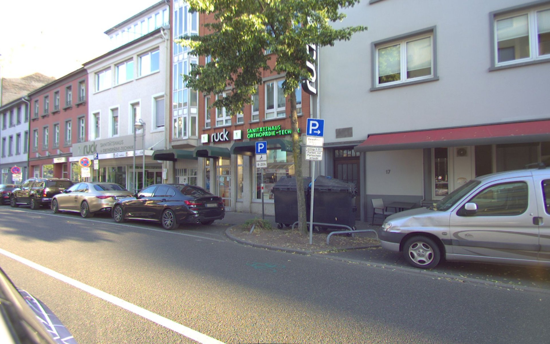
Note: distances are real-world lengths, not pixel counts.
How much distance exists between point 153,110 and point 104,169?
778 cm

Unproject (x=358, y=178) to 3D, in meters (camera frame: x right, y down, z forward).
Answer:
(3.22, 0.27, 10.54)

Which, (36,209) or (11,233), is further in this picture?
(36,209)

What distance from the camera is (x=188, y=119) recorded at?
14683 millimetres

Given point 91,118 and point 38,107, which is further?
point 38,107

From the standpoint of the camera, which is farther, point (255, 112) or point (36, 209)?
point (36, 209)

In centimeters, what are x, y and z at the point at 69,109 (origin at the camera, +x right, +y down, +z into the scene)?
(-1648, -487, 2339)

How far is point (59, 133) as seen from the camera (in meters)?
24.5

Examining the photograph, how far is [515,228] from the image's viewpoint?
14.1 ft

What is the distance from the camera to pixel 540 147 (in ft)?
25.0

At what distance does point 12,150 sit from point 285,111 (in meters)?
35.1

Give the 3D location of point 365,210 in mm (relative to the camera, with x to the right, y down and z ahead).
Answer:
(3313, 1361, 10041)

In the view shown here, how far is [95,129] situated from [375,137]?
66.8 feet

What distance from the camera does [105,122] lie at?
2003 cm

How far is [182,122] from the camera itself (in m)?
14.9

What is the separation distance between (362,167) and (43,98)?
30.0 meters

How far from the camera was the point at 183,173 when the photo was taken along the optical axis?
15502mm

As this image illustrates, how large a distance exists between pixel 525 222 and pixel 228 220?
8907mm

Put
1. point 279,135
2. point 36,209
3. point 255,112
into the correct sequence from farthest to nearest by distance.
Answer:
point 36,209 → point 255,112 → point 279,135

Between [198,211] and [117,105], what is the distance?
1454 centimetres

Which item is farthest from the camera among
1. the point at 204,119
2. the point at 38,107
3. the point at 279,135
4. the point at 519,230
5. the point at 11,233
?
the point at 38,107

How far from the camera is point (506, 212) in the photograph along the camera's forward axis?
14.4 ft

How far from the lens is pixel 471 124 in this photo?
27.3ft
